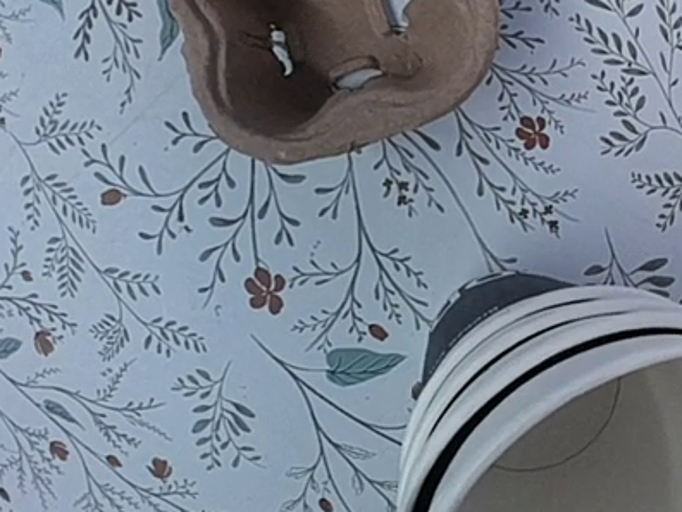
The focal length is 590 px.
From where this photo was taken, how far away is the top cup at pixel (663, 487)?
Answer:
Its depth is about 12.7 centimeters.
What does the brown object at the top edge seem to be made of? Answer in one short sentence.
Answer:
It seems to be made of moulded paper pulp or cardboard.
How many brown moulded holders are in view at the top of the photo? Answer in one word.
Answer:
One
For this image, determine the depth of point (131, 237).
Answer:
It's roughly 24.5 centimeters from the lens.
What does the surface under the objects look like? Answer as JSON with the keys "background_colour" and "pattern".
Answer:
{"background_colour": "white", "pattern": "flowers and leaves"}
